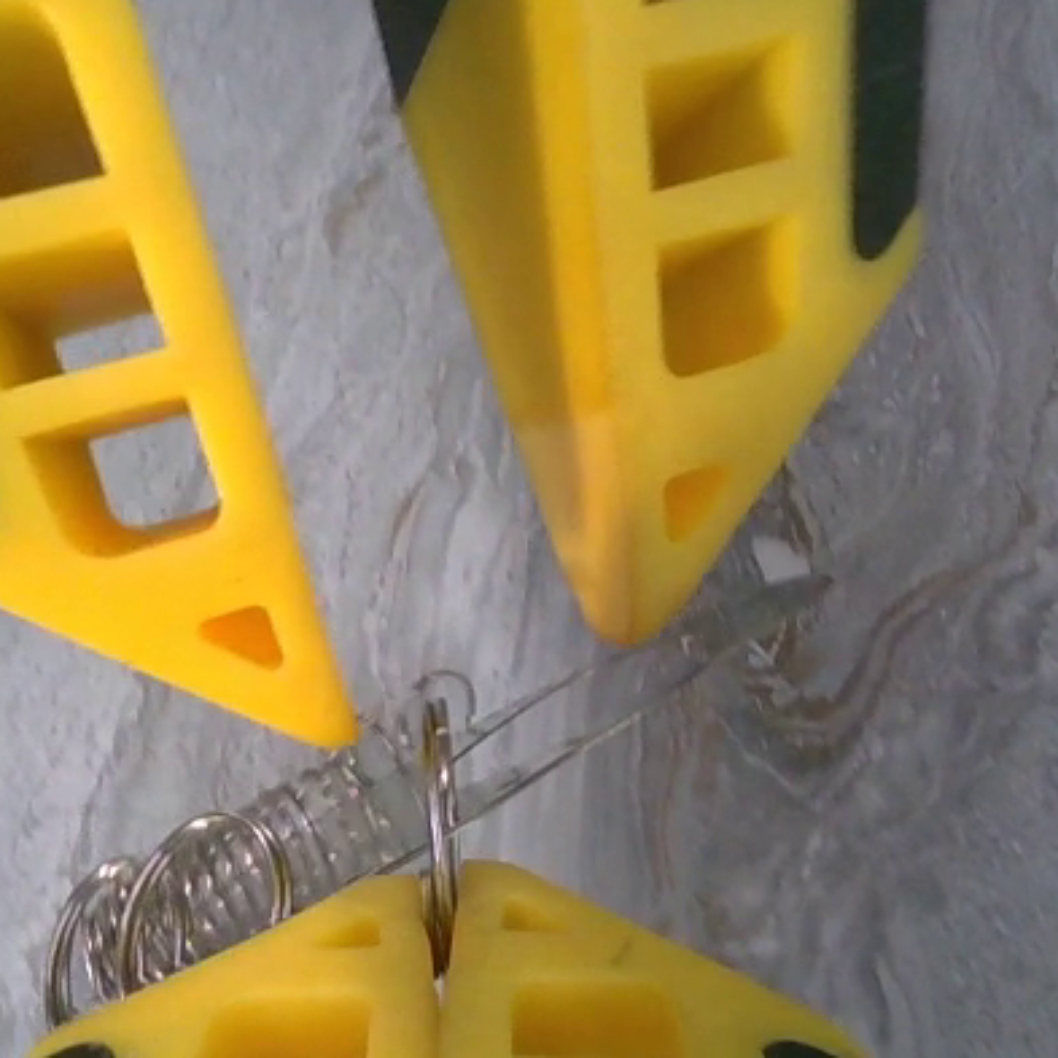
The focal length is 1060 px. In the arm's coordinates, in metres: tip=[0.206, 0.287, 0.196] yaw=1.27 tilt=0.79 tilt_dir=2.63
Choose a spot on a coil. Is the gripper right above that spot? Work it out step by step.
Coil: at (179, 895)
Going straight down, the gripper lands at: (286, 905)
Error right in the image: about -0.027 m
Error up in the image: about 0.003 m
Image right, in the arm's axes = (cos(yaw), sin(yaw)) = (cos(1.27), sin(1.27)) = (0.296, 0.955)
Image up, in the arm's axes = (-sin(yaw), cos(yaw)) = (-0.955, 0.296)
Move = error right * image right + error up * image up = -0.027 * (0.296, 0.955) + 0.003 * (-0.955, 0.296) = (-0.011, -0.025) m
Goal = tip + move = (0.206, 0.287) + (-0.011, -0.025) = (0.195, 0.262) m
Length of the move = sqrt((-0.011)^2 + (-0.025)^2) = 0.027 m
Lined up (within 0.02 m)? 0.027 >= 0.02, so no
